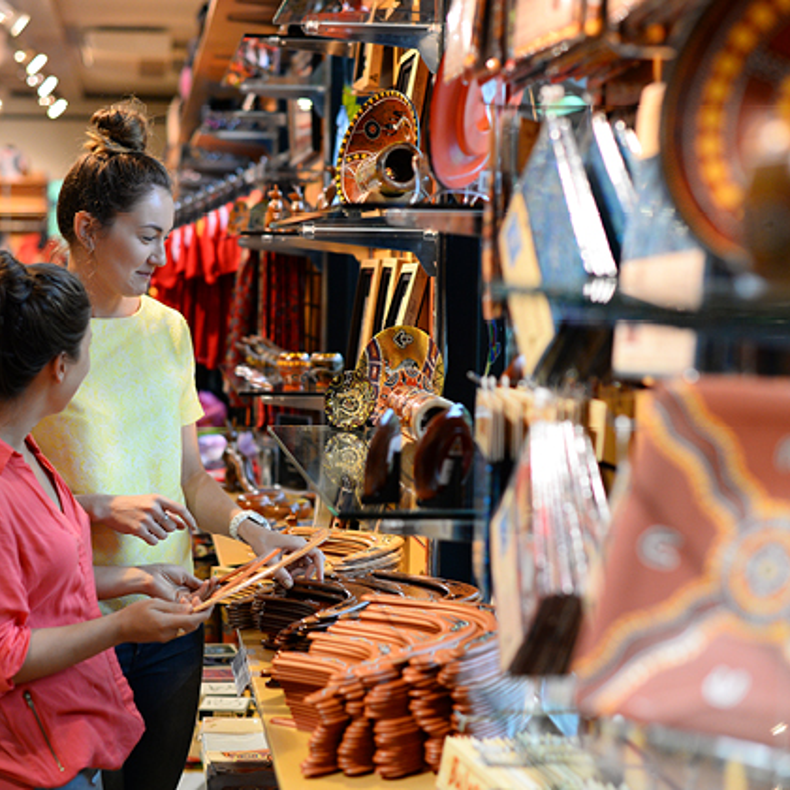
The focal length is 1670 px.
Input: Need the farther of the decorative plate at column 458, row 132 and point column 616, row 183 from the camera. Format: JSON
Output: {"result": "decorative plate at column 458, row 132"}
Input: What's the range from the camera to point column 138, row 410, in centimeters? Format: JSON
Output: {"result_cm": 325}
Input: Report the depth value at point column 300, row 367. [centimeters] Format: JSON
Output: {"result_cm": 415}
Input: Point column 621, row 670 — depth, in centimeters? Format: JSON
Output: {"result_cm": 171}
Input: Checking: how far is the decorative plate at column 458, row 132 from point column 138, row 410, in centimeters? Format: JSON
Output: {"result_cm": 85}
